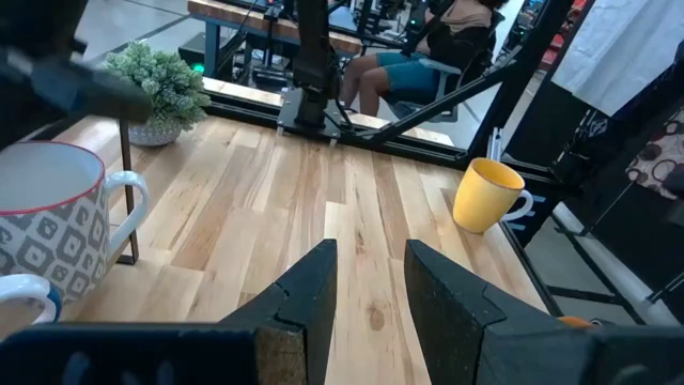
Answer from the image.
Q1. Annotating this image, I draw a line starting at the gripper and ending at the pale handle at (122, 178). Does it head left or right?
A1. Left.

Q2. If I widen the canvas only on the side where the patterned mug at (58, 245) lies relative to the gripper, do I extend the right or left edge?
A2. Left.

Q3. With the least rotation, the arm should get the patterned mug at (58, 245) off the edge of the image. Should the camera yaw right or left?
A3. Right.

